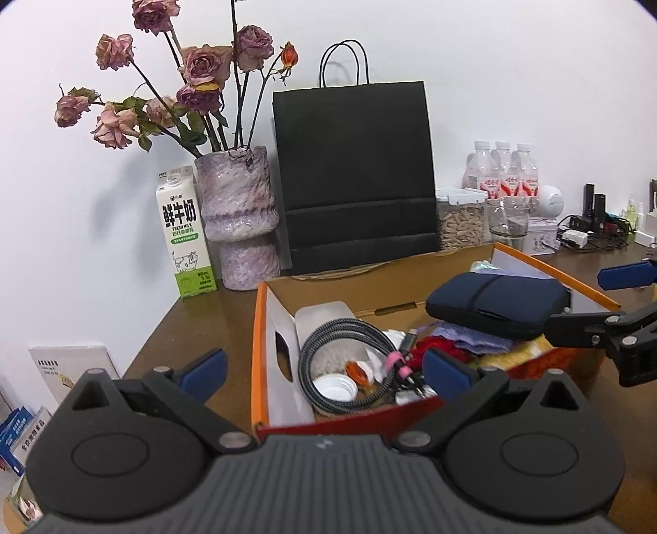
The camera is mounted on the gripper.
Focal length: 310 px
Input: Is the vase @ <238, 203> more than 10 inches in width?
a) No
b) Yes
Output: a) No
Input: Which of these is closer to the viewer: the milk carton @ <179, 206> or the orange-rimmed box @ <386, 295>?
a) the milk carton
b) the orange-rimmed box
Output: b) the orange-rimmed box
